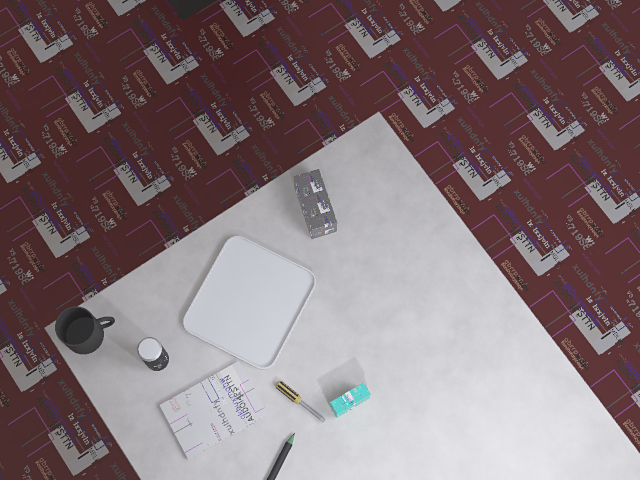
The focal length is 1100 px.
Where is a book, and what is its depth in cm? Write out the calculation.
Pixel: (213, 410)
Edges: (174, 432), (253, 388)
Size in pixels = √((253 - 174)² + (432 - 388)²) = 90 px
Actual size ≈ 19.7 cm
Depth = focal length · actual size / size in pixels = 1100 · 19.7 / 90 = 240.8 cm
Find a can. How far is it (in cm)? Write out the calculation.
Pixel: (153, 354)
Edges: (143, 361), (162, 347)
Size in pixels = √((162 - 143)² + (361 - 347)²) = 24 px
Actual size ≈ 5.1 cm
Depth = focal length · actual size / size in pixels = 1100 · 5.1 / 24 = 233.8 cm
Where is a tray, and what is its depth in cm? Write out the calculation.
Pixel: (250, 302)
Edges: (224, 350), (275, 253)
Size in pixels = √((275 - 224)² + (350 - 253)²) = 110 px
Actual size ≈ 25.4 cm
Depth = focal length · actual size / size in pixels = 1100 · 25.4 / 110 = 254.0 cm
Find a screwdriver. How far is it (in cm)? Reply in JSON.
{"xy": [296, 398], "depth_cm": 243.4}
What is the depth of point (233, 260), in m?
2.539
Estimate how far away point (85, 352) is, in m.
2.459
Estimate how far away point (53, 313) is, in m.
3.262
